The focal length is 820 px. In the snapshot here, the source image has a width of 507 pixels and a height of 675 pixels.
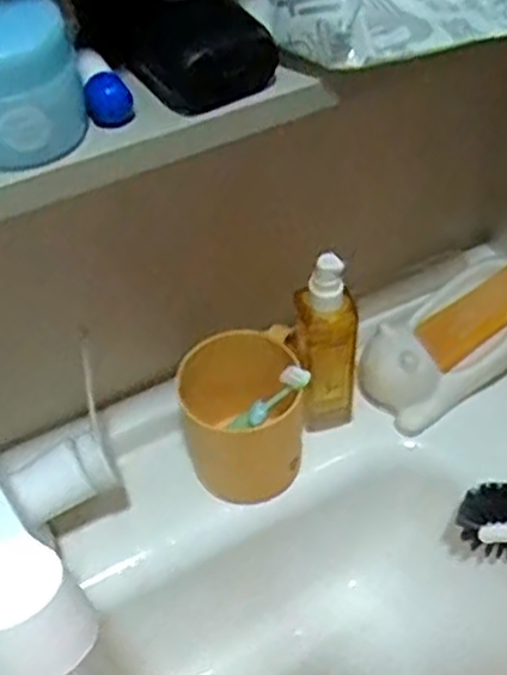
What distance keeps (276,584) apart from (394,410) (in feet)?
0.554

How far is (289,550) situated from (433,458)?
0.135 meters

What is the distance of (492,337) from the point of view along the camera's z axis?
2.023ft

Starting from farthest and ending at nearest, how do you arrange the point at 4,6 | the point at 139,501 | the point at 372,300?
the point at 372,300
the point at 139,501
the point at 4,6

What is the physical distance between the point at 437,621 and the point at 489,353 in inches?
8.47

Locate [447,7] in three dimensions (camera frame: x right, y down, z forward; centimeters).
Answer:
(9.4, -15.7, 40.6)

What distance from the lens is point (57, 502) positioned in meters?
0.536

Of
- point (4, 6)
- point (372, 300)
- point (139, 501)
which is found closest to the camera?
point (4, 6)

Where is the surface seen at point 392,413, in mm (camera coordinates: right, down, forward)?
(108, 60, 626)

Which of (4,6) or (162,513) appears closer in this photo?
(4,6)

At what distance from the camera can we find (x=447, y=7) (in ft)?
1.332

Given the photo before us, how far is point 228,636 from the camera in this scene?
0.642m

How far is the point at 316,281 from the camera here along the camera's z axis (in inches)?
21.03

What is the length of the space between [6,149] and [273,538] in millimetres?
397

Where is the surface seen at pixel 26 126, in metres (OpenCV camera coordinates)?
(-0.085, -0.079, 0.334)

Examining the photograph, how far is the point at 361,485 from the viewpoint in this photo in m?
0.630

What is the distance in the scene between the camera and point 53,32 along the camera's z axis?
1.104 ft

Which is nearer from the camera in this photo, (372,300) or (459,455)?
(459,455)

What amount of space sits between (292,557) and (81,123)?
40.3 cm

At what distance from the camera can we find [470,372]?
62.0 centimetres

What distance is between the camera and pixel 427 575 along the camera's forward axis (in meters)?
0.624

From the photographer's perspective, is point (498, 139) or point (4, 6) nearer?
point (4, 6)

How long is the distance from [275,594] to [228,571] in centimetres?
4.2
